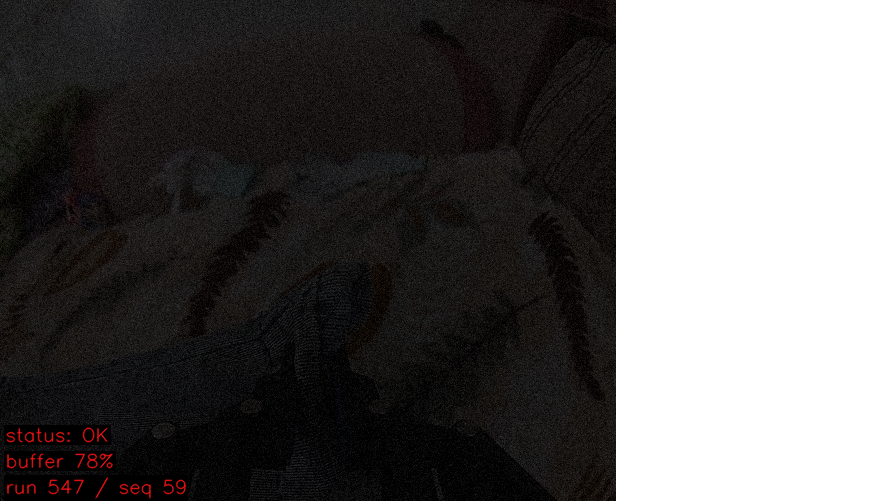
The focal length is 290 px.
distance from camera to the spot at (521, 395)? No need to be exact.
about 0.15m
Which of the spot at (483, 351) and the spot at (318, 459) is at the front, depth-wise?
the spot at (318, 459)
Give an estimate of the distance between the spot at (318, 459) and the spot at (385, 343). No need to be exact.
about 0.13m
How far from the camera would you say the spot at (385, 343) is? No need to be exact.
about 0.21m
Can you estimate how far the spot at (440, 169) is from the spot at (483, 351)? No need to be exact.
about 0.29m
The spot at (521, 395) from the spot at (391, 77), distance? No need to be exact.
about 0.45m
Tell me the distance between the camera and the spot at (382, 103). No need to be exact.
about 0.39m
